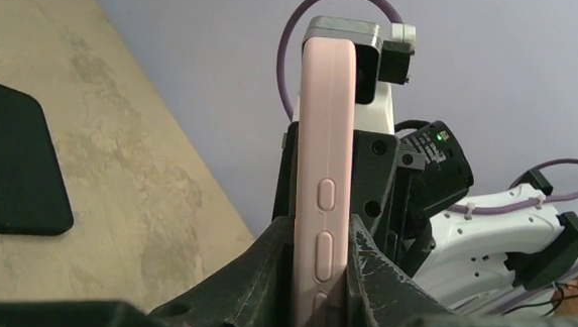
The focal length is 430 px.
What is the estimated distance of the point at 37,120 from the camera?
0.447 meters

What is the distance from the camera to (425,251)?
0.354 m

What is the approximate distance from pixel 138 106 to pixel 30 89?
0.642 ft

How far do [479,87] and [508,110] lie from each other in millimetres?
67

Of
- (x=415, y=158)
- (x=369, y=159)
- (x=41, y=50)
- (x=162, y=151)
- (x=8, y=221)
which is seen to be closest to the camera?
(x=369, y=159)

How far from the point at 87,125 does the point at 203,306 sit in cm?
51.6

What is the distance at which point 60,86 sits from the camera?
531 mm

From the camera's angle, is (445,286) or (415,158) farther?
(445,286)

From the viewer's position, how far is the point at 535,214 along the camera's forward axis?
1.387 ft

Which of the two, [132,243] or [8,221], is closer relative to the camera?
[8,221]

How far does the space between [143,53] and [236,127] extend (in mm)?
203

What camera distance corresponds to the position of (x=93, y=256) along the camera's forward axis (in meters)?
0.435

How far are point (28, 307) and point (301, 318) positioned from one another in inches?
2.70

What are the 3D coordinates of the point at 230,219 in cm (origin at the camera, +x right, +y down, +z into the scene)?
(-9.6, 9.4, 75.3)

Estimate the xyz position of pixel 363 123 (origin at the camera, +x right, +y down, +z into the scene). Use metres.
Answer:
(0.043, -0.023, 0.245)

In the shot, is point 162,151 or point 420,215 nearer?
point 420,215

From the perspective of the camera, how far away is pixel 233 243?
0.713 meters

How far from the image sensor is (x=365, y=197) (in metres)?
0.207

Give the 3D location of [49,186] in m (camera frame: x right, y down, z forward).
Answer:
(-0.212, 0.020, 0.416)

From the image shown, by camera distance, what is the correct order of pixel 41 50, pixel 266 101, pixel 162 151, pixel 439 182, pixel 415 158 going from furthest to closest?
pixel 266 101
pixel 162 151
pixel 41 50
pixel 439 182
pixel 415 158

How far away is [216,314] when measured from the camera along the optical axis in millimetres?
72

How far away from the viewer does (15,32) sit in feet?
1.684
